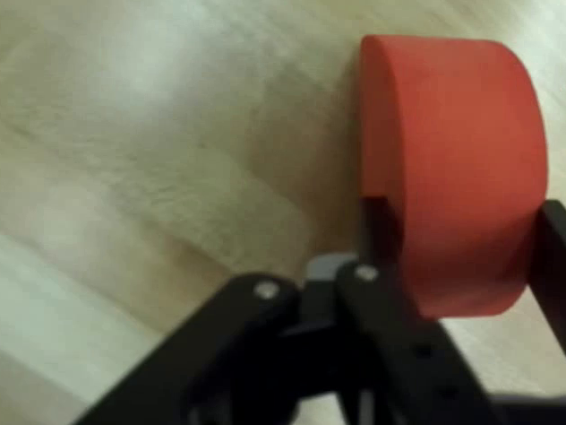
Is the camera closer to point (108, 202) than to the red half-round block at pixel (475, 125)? No
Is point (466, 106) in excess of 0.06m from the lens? Yes
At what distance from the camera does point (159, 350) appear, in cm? Approximately 10.4cm
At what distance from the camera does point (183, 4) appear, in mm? Approximately 192mm
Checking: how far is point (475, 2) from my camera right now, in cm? Approximately 20.6cm
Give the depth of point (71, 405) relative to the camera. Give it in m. Approximately 0.203m
